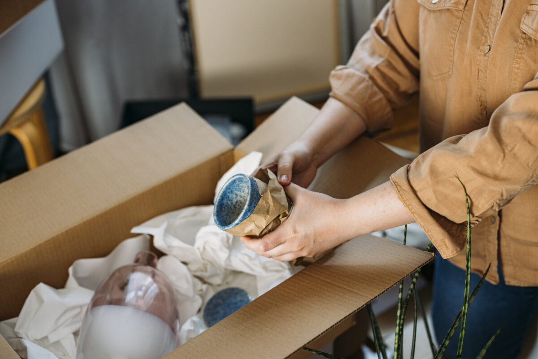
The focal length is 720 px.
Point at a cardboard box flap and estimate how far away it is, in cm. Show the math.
Location: (278, 129)
Edges: (236, 161), (312, 105)
Span in the image = sqrt((312 - 236)^2 + (161 - 105)^2) = 94 px
Actual span ≈ 17.4 cm
Depth = focal length * actual span / span in the image = 720 * 17.4 / 94 = 133.3 cm
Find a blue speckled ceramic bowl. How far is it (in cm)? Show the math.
Location: (236, 201)
Edges: (219, 227), (251, 177)
Span in the image = sqrt((251 - 219)^2 + (227 - 177)^2) = 59 px
Actual span ≈ 8.4 cm
Depth = focal length * actual span / span in the image = 720 * 8.4 / 59 = 102.5 cm
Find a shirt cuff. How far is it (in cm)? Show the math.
Location: (430, 218)
Edges: (392, 174), (459, 251)
Span in the image = sqrt((459 - 392)^2 + (251 - 174)^2) = 102 px
Actual span ≈ 13.8 cm
Depth = focal length * actual span / span in the image = 720 * 13.8 / 102 = 97.4 cm
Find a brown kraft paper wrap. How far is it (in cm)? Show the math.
Location: (265, 208)
Edges: (251, 237), (277, 180)
Span in the image = sqrt((277 - 251)^2 + (237 - 180)^2) = 63 px
Actual span ≈ 8.8 cm
Depth = focal length * actual span / span in the image = 720 * 8.8 / 63 = 100.6 cm
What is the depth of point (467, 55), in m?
1.074
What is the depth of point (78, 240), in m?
1.184
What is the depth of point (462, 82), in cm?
109.6
